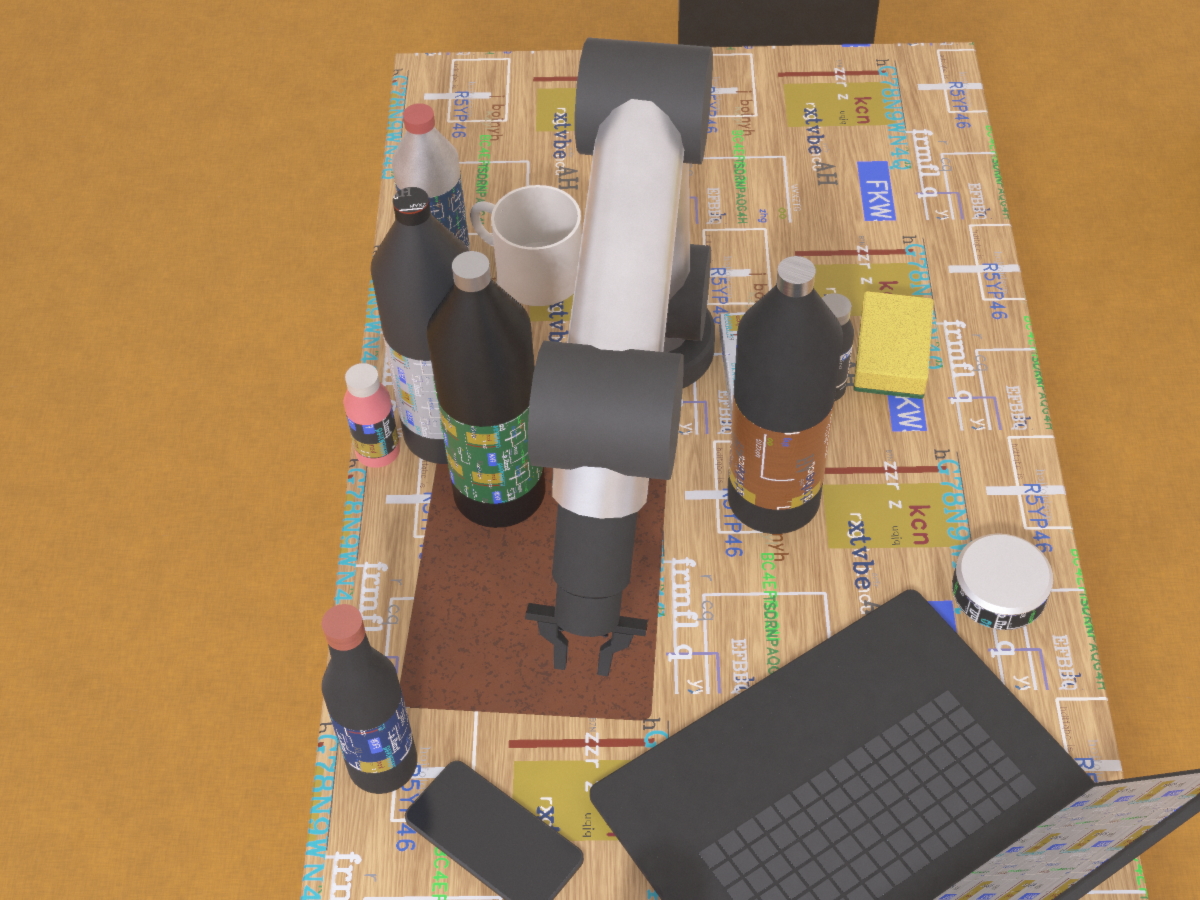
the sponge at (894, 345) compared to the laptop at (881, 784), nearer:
The laptop.
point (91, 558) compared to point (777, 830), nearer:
Point (777, 830).
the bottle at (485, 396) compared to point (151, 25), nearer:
The bottle at (485, 396).
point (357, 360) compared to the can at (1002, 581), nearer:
The can at (1002, 581).
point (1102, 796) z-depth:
132 cm.
